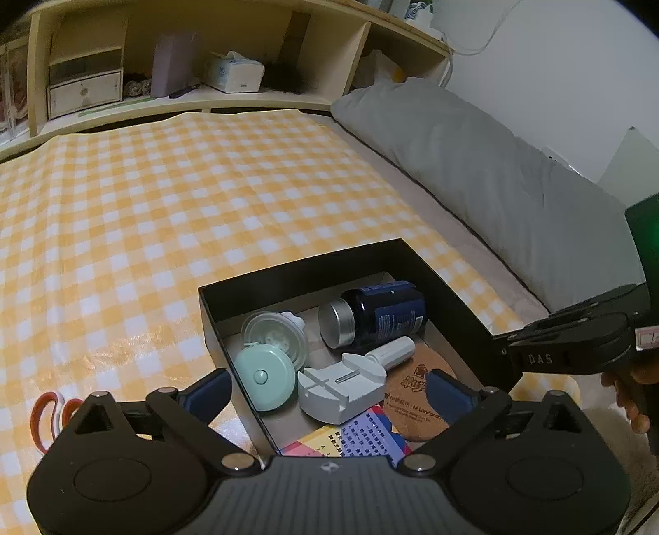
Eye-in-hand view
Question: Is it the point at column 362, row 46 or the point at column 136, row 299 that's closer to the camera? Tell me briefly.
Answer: I'd say the point at column 136, row 299.

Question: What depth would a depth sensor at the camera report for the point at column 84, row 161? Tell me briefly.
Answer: 310 mm or so.

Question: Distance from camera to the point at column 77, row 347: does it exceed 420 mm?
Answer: no

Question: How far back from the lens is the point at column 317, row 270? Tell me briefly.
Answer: It's roughly 255 mm from the lens.

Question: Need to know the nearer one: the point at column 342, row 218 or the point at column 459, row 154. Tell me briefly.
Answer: The point at column 342, row 218.

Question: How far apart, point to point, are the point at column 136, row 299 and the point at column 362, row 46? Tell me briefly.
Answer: 719 mm or so.

